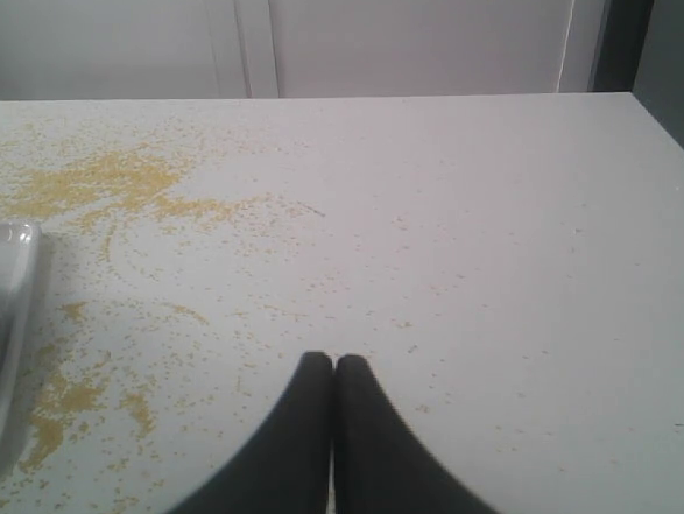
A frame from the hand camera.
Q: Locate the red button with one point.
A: I'd need a view that shows the red button, and this one doesn't.
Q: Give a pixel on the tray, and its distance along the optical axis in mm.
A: (9, 289), 423 millimeters
